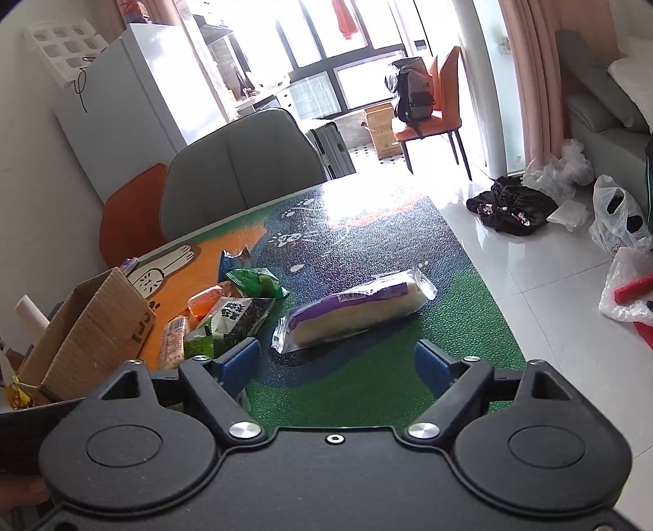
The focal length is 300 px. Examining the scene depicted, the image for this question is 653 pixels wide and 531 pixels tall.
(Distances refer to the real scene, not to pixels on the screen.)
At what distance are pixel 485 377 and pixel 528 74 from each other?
1703 mm

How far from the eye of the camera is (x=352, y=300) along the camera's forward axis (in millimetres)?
236

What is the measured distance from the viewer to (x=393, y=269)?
29.8 cm

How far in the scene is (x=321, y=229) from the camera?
1.330 feet

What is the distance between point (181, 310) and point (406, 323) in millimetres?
302

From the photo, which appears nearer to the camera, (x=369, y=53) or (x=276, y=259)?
(x=276, y=259)

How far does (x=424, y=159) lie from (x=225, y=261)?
85.30 inches

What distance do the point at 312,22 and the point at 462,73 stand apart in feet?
5.774

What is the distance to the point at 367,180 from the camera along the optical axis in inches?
18.85

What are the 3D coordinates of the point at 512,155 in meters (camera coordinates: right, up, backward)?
(1.066, 0.693, -1.526)

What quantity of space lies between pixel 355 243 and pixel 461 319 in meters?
0.165

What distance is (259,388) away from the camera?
9.47 inches

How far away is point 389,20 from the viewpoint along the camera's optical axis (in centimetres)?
219.8

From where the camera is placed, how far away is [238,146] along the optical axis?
27.45 inches

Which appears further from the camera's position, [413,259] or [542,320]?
[542,320]

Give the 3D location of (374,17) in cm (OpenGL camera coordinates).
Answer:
(37.1, 244.9, -218.9)

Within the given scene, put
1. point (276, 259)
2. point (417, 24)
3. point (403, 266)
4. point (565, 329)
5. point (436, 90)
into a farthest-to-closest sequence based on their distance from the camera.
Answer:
point (417, 24) → point (436, 90) → point (565, 329) → point (276, 259) → point (403, 266)

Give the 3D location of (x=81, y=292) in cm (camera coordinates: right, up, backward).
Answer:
(-41.0, -3.6, -36.3)

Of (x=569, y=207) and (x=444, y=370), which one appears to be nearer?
(x=444, y=370)

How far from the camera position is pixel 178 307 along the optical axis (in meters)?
0.386

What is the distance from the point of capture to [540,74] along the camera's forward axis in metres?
1.053

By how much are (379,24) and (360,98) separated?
84.6 centimetres

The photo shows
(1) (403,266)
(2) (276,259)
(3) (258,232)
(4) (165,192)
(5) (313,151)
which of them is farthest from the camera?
(4) (165,192)
